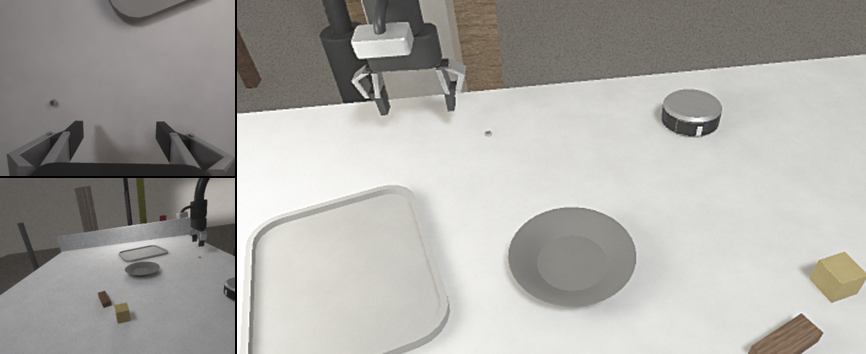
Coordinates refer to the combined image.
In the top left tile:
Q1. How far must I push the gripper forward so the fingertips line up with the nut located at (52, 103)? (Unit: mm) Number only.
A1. 36

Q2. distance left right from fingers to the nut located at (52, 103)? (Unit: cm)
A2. left: 10.2

